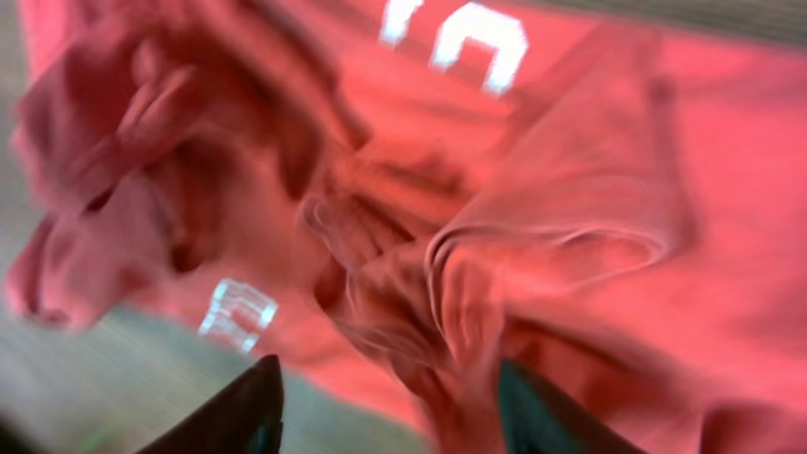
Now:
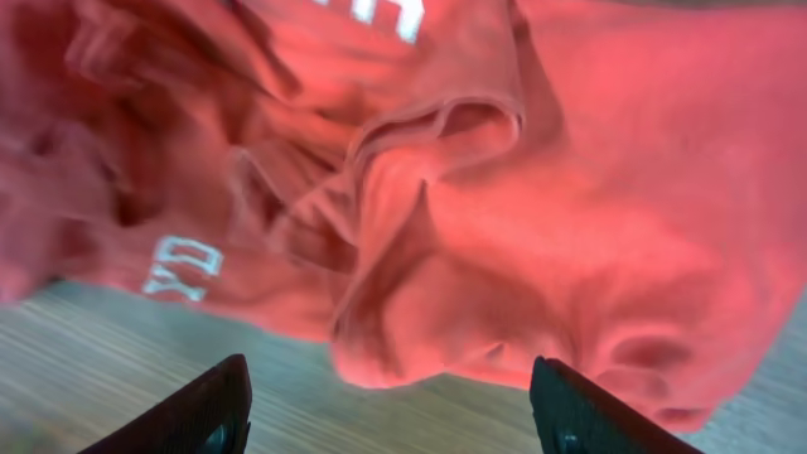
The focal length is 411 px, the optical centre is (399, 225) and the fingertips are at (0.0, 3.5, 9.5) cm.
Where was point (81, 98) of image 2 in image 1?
[139, 158]
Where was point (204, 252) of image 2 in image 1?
[260, 300]
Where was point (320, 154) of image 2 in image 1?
[392, 216]
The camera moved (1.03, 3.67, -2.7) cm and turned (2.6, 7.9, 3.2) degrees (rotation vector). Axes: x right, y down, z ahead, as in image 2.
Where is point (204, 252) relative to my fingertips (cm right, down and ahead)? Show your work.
Same point in image 1: (260, 300)
Lens distortion: small
Corrected for the turn = (260, 300) rotated by (-2.6, -7.9, -3.2) degrees = (197, 334)
Parallax in y = 334 - 252 = 82 px
Pixels from centre = 334 - 225 = 109 px
Depth = (focal length × move down - pixels from centre × move ahead) / parallax = (411 × 3.67 - 109 × (-2.7)) / 82 = (1508.37 - (-294.3)) / 82 = 1802.67 / 82 = 22.0 cm
Right of the camera = (x - centre x) × depth / focal length = (204 - 399) × 22.0 / 411 = -10.4 cm
Down from the camera = (y - centre y) × depth / focal length = (252 - 225) × 22.0 / 411 = 1.4 cm
Offset = (right, down, depth) - fingertips = (-10.4, 1.4, 22.0) - (0.0, 3.5, 9.5) = (-10.4, -2.1, 12.5) cm
Would the fingertips close on that exact spot? no
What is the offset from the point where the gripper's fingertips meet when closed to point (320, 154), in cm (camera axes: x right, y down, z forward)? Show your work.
Same point in image 1: (392, 216)
Lens distortion: small
Corrected for the turn = (392, 216) rotated by (-2.6, -7.9, -3.2) degrees = (335, 237)
Parallax in y = 237 - 154 = 83 px
Pixels from centre = 237 - 225 = 12 px
Depth = (focal length × move down - pixels from centre × move ahead) / parallax = (411 × 3.67 - 12 × (-2.7)) / 83 = (1508.37 - (-32.4)) / 83 = 1540.77 / 83 = 18.6 cm
Right of the camera = (x - centre x) × depth / focal length = (320 - 399) × 18.6 / 411 = -3.6 cm
Down from the camera = (y - centre y) × depth / focal length = (154 - 225) × 18.6 / 411 = -3.2 cm
Offset = (right, down, depth) - fingertips = (-3.6, -3.2, 18.6) - (0.0, 3.5, 9.5) = (-3.6, -6.7, 9.1) cm
Would the fingertips close on that exact spot? no
